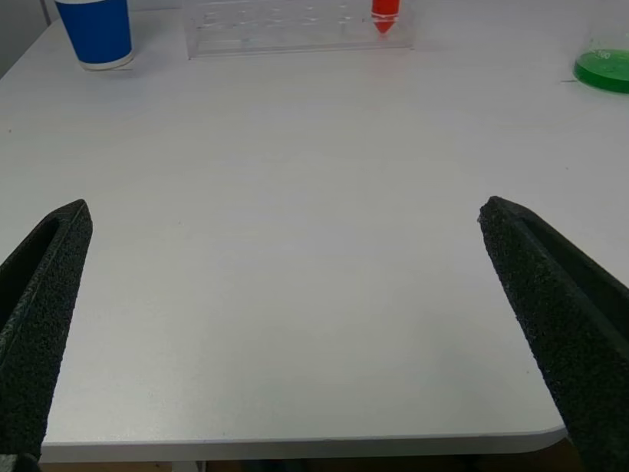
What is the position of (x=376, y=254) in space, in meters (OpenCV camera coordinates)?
(0.036, 0.011, 0.307)

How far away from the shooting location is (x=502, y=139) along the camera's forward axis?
15.93 inches

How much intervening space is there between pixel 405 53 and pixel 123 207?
343 mm

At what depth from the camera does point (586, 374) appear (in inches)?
3.48

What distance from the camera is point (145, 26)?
58.9cm

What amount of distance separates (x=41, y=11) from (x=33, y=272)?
758mm

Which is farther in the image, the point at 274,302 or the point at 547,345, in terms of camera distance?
the point at 274,302

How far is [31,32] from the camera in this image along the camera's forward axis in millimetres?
693

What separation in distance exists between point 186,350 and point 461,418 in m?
0.13

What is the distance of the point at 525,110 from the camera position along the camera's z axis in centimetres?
43.8

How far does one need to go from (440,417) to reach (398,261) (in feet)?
0.32

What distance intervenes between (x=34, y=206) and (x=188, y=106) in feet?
0.56

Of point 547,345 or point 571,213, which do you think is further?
point 571,213

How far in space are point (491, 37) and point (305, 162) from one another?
0.31 meters

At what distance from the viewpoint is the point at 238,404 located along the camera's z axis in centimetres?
23.0

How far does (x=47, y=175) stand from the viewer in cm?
36.0

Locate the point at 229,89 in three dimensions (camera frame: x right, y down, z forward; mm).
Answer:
(-82, -140, 465)

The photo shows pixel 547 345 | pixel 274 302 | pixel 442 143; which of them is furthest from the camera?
pixel 442 143

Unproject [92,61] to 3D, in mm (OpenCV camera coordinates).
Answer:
(-232, -183, 488)

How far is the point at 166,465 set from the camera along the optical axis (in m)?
0.23

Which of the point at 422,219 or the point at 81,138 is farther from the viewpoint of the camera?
the point at 81,138

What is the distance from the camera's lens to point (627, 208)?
13.50 inches

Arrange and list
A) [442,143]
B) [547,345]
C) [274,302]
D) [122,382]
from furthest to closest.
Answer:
[442,143] → [274,302] → [122,382] → [547,345]
